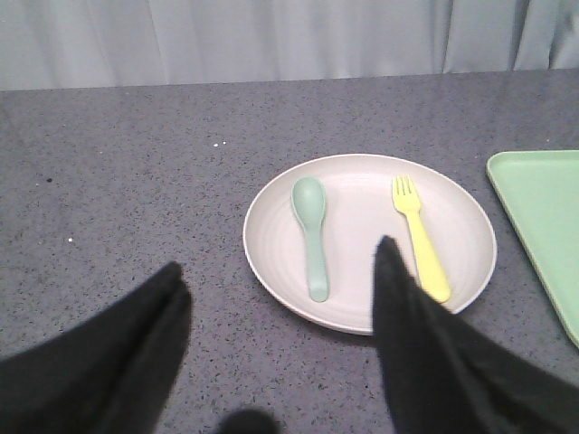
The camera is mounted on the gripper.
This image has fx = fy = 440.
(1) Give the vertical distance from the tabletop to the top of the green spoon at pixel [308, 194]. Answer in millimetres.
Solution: 22
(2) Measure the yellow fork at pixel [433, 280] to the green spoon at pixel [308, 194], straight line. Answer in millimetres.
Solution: 152
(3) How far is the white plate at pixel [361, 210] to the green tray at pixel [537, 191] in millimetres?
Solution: 188
